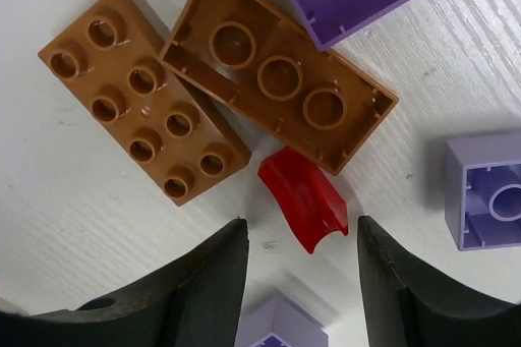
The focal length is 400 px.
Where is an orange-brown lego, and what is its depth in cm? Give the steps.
Location: (168, 125)
Edge pixels: (78, 19), (217, 182)
Apparent size = sqrt((217 - 78)^2 + (182 - 19)^2) = 214 px
True size ≈ 6.2 cm
Depth = focal length * true size / apparent size = 400 * 6.2 / 214 = 11.6 cm
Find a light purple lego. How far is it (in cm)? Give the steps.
Location: (508, 180)
Edge pixels: (504, 133), (514, 246)
Apparent size = sqrt((514 - 504)^2 + (246 - 133)^2) = 113 px
True size ≈ 3.6 cm
Depth = focal length * true size / apparent size = 400 * 3.6 / 113 = 12.7 cm
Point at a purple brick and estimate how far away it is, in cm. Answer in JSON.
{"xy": [281, 344], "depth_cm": 15.7}
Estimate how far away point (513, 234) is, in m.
0.128
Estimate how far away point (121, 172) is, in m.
0.144
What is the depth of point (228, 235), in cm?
12.0
